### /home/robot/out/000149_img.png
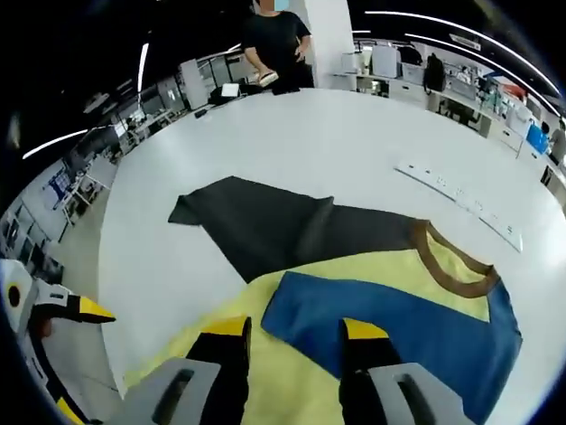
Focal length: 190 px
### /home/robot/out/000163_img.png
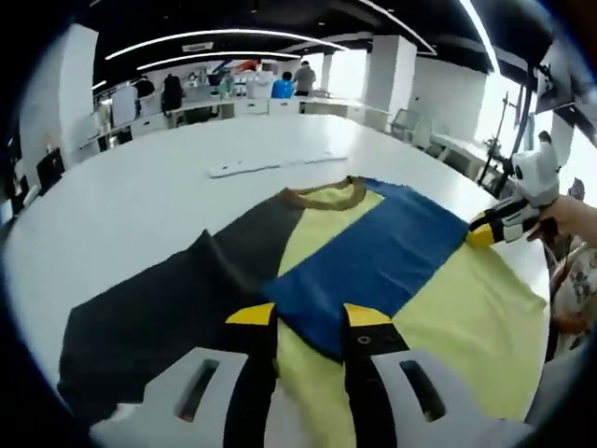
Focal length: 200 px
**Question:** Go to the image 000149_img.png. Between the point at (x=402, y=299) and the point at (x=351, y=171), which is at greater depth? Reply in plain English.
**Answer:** Probably the point at (x=351, y=171).

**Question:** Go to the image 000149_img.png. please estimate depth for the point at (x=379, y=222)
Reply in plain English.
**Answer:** Around 211 mm.

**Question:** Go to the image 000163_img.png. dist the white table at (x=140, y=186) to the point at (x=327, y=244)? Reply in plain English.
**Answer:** roughly 357 mm

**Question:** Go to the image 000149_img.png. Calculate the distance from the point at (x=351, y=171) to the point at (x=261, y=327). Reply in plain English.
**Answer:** Close to 262 mm.

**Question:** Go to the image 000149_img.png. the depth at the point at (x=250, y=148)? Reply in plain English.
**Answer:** Depth: 425 mm.

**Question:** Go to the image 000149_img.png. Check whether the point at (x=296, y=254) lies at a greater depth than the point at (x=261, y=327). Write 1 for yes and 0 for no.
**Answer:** 1

